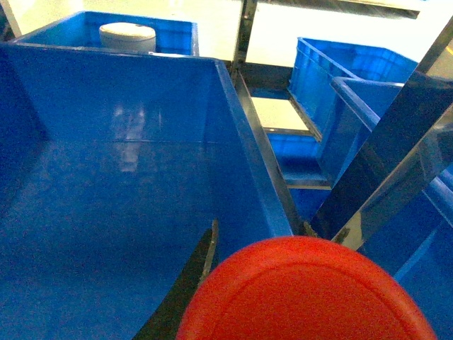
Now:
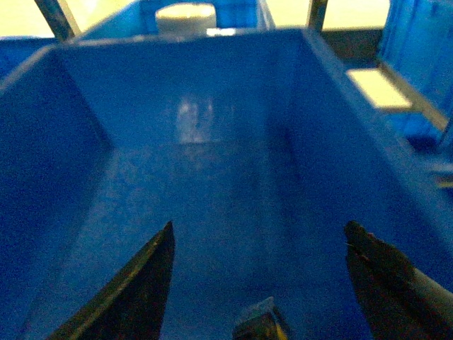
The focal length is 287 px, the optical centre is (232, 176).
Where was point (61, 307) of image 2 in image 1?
out of view
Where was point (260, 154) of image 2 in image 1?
[180, 154]
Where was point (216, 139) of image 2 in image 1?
[145, 139]
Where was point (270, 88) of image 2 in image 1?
[191, 102]
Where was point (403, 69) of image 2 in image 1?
[302, 101]
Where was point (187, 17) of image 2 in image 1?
[130, 35]
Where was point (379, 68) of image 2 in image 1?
[289, 97]
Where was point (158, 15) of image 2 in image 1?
[102, 29]
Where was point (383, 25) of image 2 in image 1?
[292, 66]
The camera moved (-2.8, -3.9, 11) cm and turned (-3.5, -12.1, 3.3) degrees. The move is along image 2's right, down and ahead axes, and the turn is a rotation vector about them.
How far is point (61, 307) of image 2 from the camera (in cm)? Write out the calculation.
Same point in image 1: out of view, so can't triangulate
Depth by eye ≈ 29.9 cm
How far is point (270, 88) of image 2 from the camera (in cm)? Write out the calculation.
Same point in image 1: (191, 102)
Lens distortion: small
With the camera's turn undone = (191, 102) rotated by (3.5, 12.1, -3.3) degrees = (247, 84)
Shift in x = 247 − 270 = -23 px
Pixels from centre = 247 − 232 = 15 px
Depth = (focal length × move right − pixels from centre × move ahead) ÷ shift = (287 × (-2.8) − 15 × 11) ÷ (-23) = (-803.6 − 165) ÷ (-23) = -968.6 ÷ (-23) = 42.1 cm
